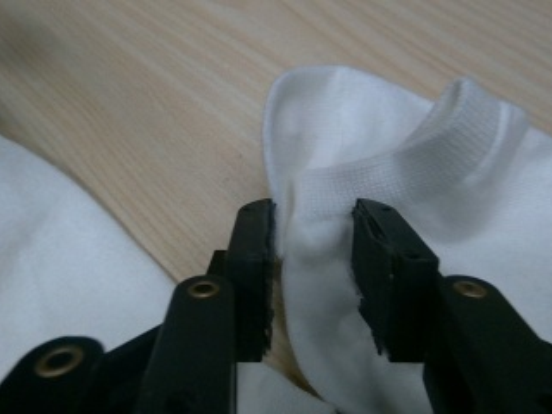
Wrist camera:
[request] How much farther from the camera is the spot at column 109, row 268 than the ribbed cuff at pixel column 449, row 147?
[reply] 2.4 cm.
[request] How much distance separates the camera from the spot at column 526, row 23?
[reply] 15.5 cm.
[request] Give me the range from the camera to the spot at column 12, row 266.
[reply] 11.6 cm.
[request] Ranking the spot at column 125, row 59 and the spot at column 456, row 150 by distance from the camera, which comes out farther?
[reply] The spot at column 125, row 59.
